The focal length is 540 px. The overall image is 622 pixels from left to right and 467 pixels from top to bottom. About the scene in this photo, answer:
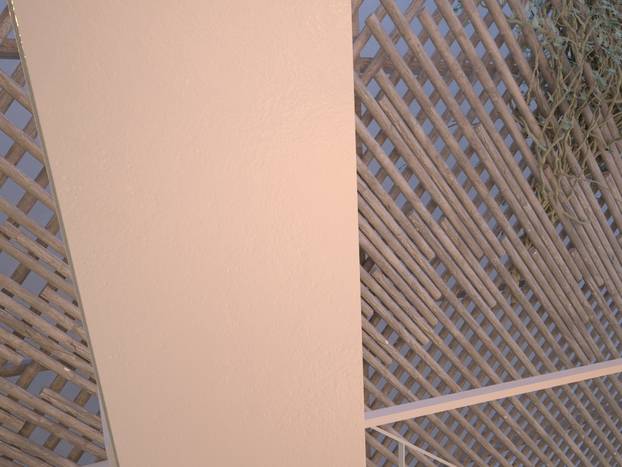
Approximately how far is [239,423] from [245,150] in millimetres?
139

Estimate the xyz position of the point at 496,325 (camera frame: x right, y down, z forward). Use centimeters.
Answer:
(78, 36, 229)

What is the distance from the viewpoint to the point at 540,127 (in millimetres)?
2371

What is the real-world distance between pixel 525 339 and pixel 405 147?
1.01 meters

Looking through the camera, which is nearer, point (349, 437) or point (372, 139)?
point (349, 437)

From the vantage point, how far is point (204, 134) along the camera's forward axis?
289 mm

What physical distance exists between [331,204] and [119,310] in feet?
0.40

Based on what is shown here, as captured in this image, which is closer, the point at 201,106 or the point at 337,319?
the point at 201,106

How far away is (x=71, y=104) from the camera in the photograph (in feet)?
0.88

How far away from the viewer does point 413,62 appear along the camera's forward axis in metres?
2.19

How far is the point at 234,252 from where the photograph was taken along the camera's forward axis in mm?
293

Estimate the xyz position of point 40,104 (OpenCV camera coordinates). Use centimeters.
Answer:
(-11, -5, 26)

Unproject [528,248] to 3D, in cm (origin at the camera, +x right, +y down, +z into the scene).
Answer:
(90, 7, 241)

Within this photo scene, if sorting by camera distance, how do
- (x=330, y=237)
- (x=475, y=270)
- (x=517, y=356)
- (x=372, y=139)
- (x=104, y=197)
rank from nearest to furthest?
(x=104, y=197)
(x=330, y=237)
(x=372, y=139)
(x=475, y=270)
(x=517, y=356)

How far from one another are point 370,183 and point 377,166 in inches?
68.8

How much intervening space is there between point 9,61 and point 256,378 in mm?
3116

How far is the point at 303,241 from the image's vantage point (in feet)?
1.01

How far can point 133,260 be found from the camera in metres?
0.27

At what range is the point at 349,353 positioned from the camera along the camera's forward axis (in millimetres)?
318

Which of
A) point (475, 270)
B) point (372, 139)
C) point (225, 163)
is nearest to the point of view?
point (225, 163)

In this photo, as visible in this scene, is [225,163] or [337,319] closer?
[225,163]

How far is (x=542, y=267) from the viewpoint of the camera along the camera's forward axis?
94.4 inches

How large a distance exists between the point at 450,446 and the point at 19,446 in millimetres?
1720
